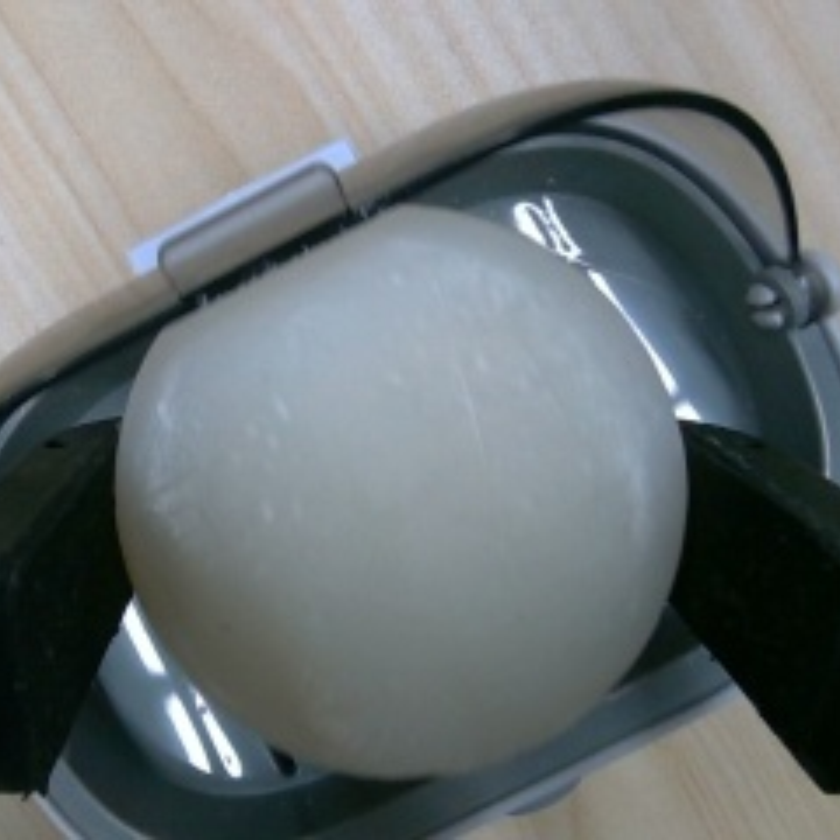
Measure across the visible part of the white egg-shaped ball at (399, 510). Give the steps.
Physical span ≈ 5.8 cm
Edges: (162, 639), (651, 374)
Span in the image = √((651 - 162)² + (639 - 374)²) = 556 px
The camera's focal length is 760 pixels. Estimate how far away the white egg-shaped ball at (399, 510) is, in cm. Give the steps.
Distance = focal length × physical span / span in the image = 760 × 5.8 / 556 = 7.9 cm
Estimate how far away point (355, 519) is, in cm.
7.3
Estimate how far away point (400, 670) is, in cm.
7.6
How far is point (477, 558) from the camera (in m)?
0.074
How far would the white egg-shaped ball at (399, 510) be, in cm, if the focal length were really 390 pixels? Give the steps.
Distance = focal length × physical span / span in the image = 390 × 5.8 / 556 = 4.1 cm
